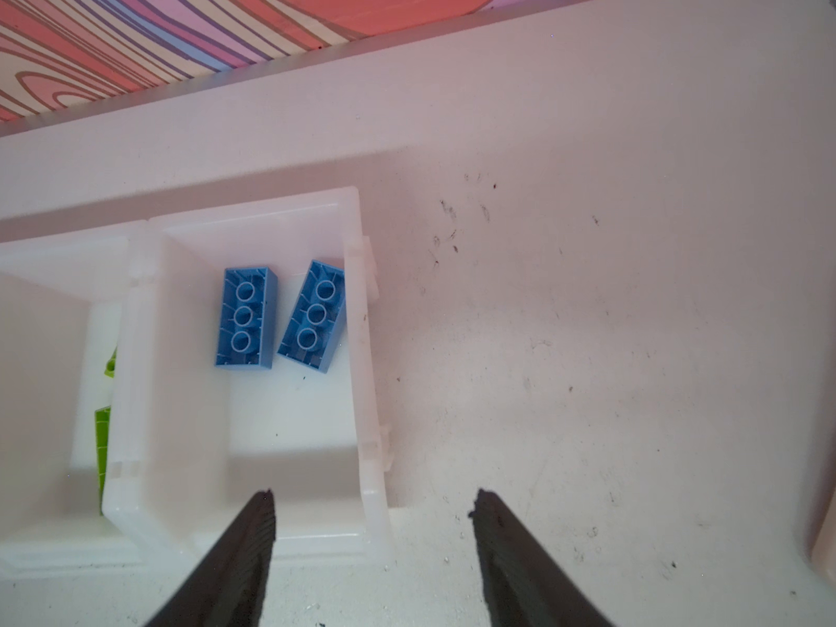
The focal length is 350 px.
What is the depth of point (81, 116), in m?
0.361
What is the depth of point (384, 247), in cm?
26.1
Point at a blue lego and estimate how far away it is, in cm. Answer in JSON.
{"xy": [251, 283], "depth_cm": 23.8}
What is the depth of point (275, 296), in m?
0.248
